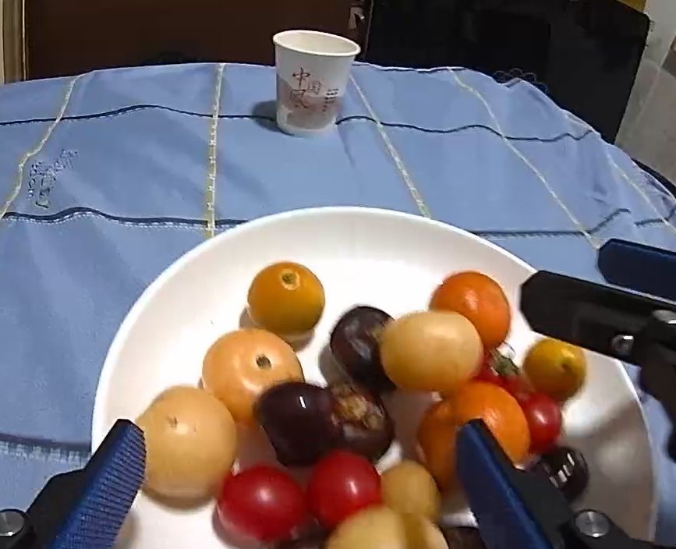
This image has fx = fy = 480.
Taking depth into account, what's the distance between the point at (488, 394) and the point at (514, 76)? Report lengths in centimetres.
About 132.9 cm.

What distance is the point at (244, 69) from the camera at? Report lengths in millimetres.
About 503 mm.

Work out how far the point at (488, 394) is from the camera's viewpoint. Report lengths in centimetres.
About 17.7 cm.

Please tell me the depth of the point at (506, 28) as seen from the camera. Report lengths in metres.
About 1.156 m.

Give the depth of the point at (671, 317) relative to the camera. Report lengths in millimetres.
About 99 mm.

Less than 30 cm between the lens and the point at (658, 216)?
No.

